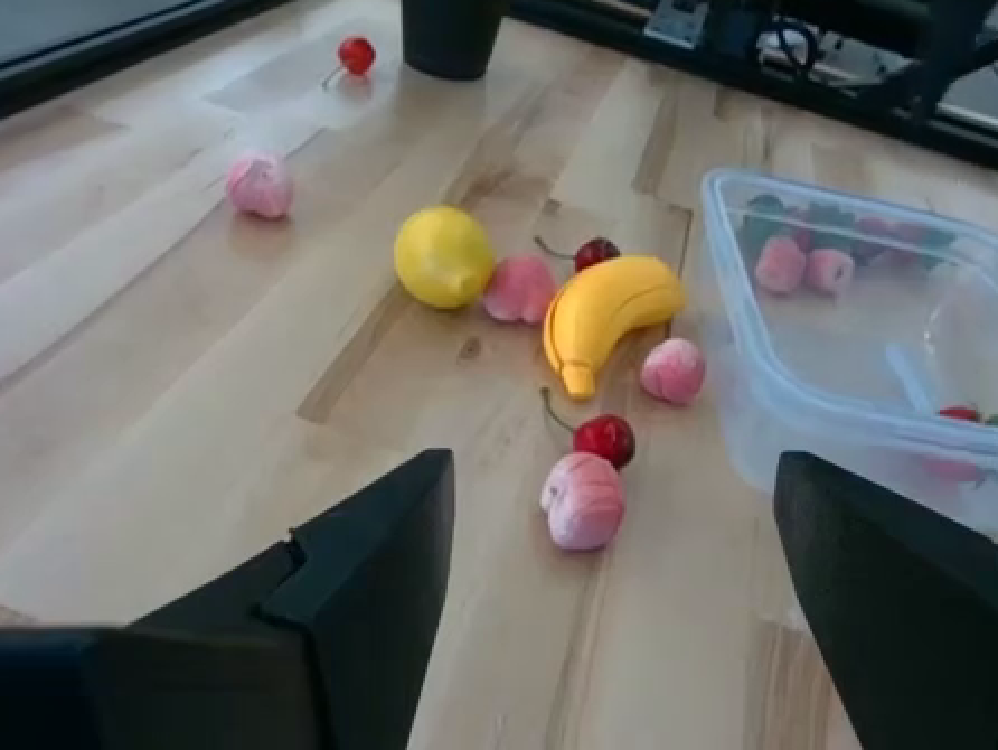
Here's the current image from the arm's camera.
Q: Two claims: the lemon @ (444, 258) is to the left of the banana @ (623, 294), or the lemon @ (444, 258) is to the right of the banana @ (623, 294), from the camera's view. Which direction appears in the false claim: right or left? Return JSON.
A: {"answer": "right"}
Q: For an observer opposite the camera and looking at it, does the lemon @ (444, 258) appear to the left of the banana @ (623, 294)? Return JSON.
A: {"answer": "no"}
